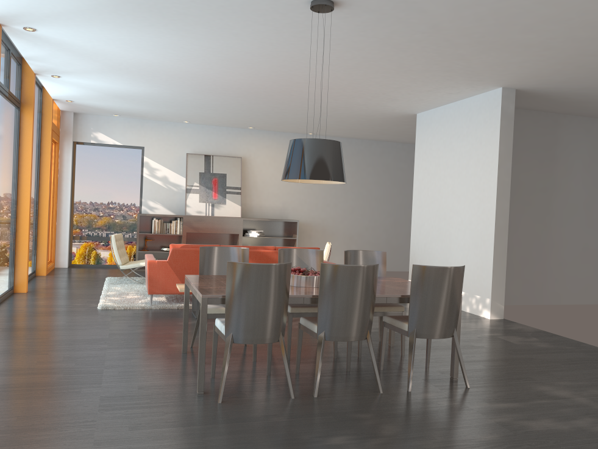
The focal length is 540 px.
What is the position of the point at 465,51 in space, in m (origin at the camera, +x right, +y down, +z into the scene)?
(1.79, -1.86, 5.84)

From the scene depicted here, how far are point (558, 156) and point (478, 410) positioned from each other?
252 inches

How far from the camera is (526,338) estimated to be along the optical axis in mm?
6244

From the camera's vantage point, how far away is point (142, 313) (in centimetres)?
667

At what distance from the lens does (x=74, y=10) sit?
16.7 feet

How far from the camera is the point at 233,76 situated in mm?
7375

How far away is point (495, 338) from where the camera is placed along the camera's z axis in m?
6.20

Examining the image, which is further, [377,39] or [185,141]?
[185,141]

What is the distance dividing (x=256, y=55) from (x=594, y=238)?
21.6 ft

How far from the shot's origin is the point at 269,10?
4880mm

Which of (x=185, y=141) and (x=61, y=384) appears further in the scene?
(x=185, y=141)

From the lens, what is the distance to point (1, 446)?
2.89 metres

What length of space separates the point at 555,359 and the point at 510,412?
1.86 metres

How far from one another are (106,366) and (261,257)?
314 centimetres

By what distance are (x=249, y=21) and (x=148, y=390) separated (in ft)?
11.4

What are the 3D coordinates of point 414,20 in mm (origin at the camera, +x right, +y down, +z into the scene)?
(1062, -1881, 4986)

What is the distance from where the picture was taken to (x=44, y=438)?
119 inches

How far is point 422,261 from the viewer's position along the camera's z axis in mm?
9114

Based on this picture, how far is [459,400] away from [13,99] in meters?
6.58

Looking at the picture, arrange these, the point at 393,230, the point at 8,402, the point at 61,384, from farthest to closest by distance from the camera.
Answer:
the point at 393,230
the point at 61,384
the point at 8,402

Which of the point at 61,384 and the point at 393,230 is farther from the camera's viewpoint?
the point at 393,230

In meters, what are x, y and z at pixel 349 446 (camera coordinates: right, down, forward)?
(0.29, 1.27, 3.11)

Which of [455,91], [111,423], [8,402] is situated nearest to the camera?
[111,423]
